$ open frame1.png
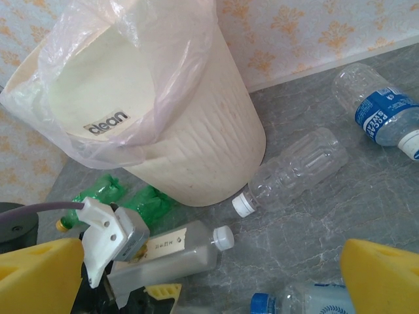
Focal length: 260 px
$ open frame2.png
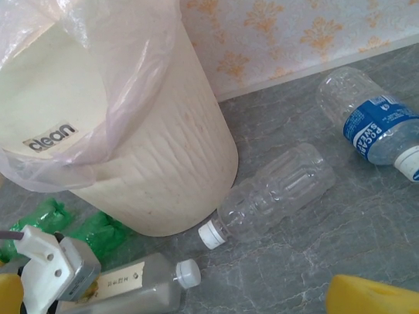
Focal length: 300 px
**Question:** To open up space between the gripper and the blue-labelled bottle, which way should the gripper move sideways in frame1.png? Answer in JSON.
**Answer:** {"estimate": "left"}

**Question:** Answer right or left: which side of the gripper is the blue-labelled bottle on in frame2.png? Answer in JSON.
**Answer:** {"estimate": "right"}

